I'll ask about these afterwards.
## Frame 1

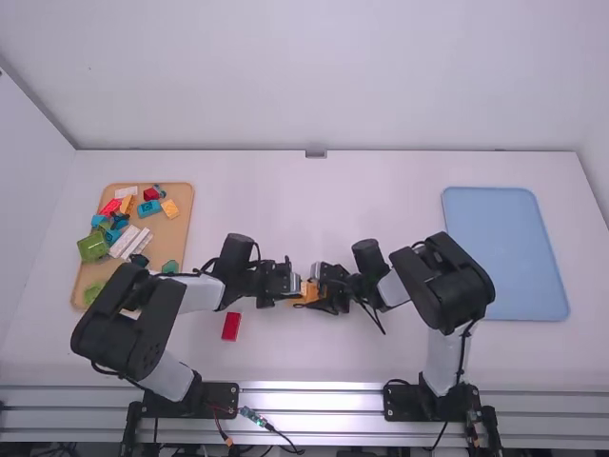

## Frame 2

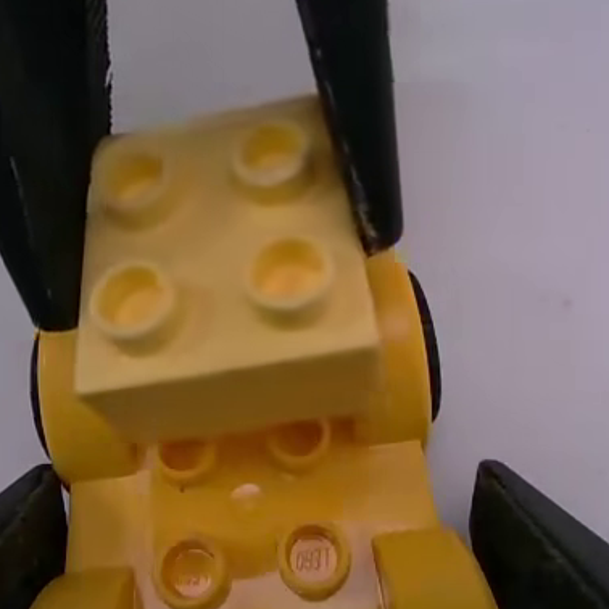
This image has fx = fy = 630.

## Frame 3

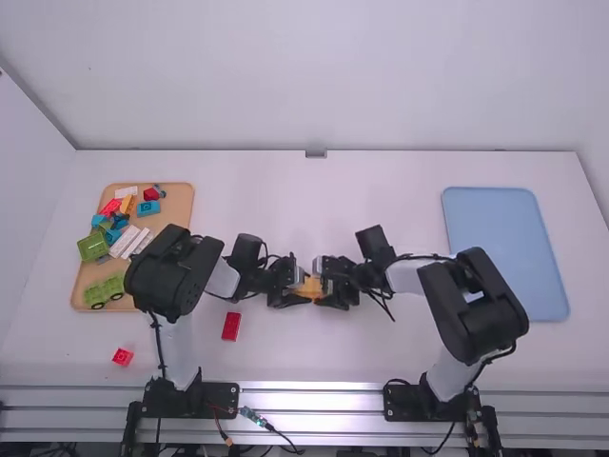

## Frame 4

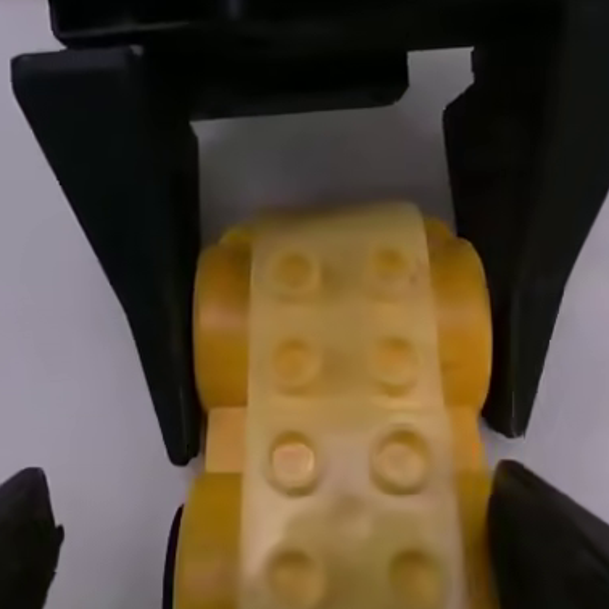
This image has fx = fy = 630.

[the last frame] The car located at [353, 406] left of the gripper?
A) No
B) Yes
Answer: A) No
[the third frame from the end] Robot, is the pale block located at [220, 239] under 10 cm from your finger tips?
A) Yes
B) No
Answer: A) Yes
